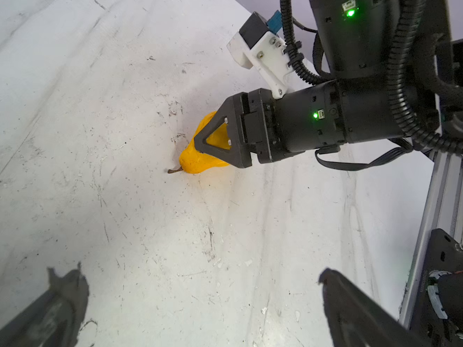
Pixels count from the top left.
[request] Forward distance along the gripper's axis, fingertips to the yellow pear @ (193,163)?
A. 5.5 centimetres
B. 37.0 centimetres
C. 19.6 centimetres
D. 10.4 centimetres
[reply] C.
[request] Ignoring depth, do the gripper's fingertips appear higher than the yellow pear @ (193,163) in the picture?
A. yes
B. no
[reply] B.
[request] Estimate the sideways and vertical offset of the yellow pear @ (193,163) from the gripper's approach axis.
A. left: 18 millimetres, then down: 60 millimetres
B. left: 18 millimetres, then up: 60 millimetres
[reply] A.
